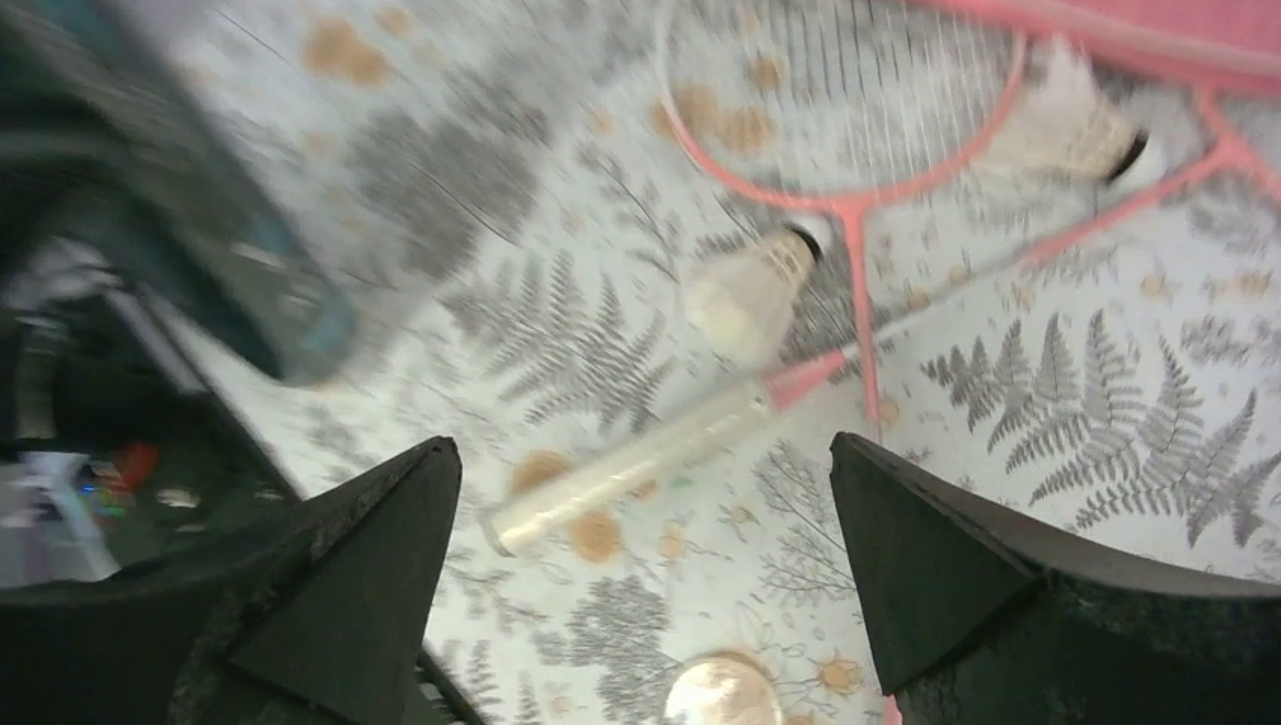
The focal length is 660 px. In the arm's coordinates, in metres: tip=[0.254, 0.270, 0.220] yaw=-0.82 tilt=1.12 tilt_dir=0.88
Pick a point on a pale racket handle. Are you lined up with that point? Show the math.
Pale racket handle: at (635, 468)
Spot straight below the gripper: (745, 491)
Error right in the picture ≈ -0.055 m
Error up in the picture ≈ 0.012 m
Picture right, in the arm's axes = (cos(yaw), sin(yaw)) = (cos(-0.82), sin(-0.82)) = (0.682, -0.731)
Picture up, in the arm's axes = (-sin(yaw), cos(yaw)) = (0.731, 0.682)
Move = error right · picture right + error up · picture up = -0.055 · (0.682, -0.731) + 0.012 · (0.731, 0.682) = (-0.029, 0.048) m
Goal = tip + move = (0.254, 0.270) + (-0.029, 0.048) = (0.225, 0.318) m
Length of the move = √((-0.029)² + 0.048²) = 0.056 m
Lined up (within 0.02 m)? 0.056 ≥ 0.02, so no
